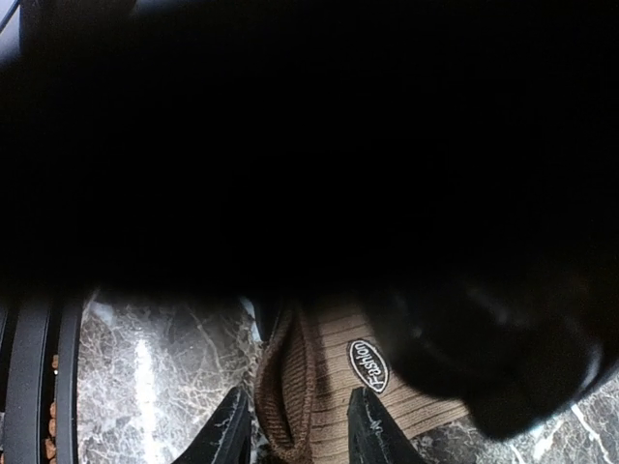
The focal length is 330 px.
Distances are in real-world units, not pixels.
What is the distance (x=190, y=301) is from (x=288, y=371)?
0.201 feet

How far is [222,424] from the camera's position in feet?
0.23

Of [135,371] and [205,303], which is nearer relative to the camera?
[135,371]

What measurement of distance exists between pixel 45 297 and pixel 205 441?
129 mm

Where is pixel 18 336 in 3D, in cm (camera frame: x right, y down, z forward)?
(-13.6, 5.0, 11.5)

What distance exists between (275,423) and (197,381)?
1.71 inches

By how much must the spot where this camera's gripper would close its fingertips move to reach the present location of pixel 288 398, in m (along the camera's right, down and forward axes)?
(-0.004, 0.003, 0.007)

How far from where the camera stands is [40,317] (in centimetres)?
12.4

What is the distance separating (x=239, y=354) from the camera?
12.9cm

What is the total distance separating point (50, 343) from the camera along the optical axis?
118 mm

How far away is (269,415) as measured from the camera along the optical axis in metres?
0.09

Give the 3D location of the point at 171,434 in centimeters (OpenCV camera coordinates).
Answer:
(-4.9, 7.6, 10.3)

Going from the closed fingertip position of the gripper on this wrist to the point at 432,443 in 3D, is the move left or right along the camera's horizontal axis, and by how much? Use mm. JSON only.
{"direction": "right", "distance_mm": 53}

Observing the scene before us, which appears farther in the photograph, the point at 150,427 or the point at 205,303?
the point at 205,303

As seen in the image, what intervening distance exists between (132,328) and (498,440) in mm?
170

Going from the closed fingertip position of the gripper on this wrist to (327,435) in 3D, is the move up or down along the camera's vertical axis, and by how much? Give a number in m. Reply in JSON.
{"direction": "down", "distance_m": 0.025}

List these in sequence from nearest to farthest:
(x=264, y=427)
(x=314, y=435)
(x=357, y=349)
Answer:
(x=264, y=427) → (x=314, y=435) → (x=357, y=349)

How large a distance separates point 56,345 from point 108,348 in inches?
1.15

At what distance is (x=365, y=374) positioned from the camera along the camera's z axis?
12.8 centimetres

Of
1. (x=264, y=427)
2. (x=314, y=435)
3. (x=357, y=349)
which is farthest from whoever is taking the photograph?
(x=357, y=349)

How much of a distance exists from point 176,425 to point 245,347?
0.144 feet

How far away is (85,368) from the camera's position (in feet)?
0.37

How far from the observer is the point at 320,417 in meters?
0.12

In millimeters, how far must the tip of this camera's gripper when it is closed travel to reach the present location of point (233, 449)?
28

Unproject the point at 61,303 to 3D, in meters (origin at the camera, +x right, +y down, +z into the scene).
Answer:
(-0.118, 0.035, 0.132)

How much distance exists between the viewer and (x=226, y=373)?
0.404 feet
